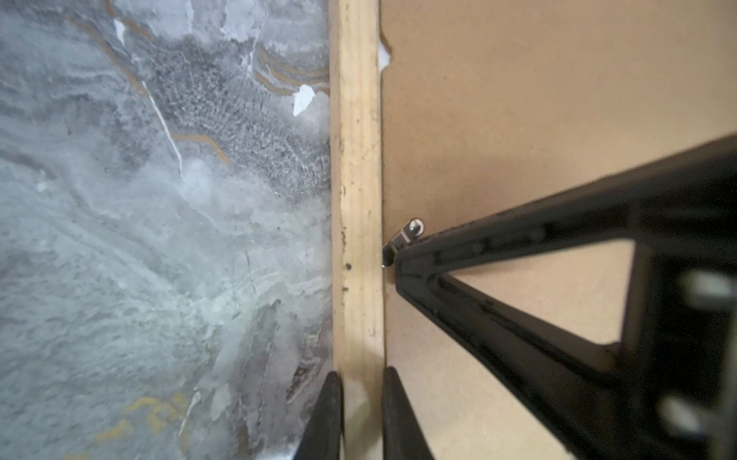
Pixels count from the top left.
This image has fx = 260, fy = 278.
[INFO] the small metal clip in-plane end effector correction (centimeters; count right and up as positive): +2.2, +4.2
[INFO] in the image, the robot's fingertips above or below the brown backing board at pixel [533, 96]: below
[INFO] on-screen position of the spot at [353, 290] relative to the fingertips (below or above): above
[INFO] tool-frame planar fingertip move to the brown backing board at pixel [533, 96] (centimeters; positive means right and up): +8.6, +8.8
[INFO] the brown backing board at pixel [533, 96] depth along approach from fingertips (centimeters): 7.9
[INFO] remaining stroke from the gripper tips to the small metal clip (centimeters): 3.5
